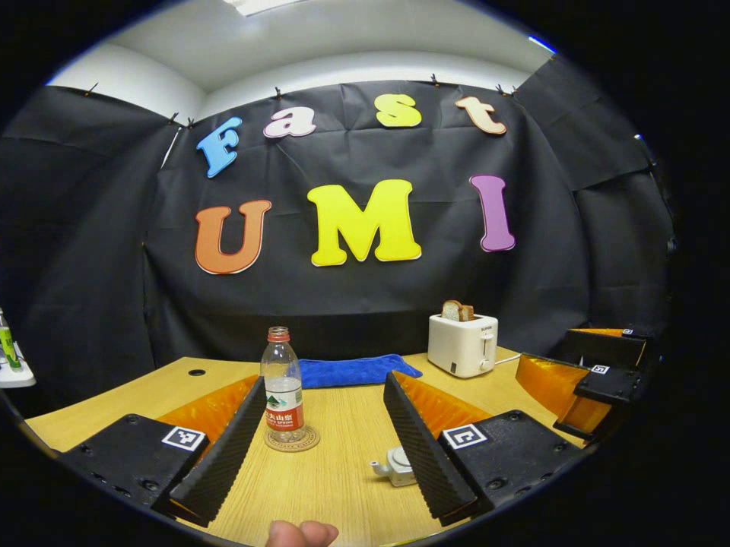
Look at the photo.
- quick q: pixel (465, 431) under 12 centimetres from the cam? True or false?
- true
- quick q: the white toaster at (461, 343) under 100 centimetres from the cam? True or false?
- true
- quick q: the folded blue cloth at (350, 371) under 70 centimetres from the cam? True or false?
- true
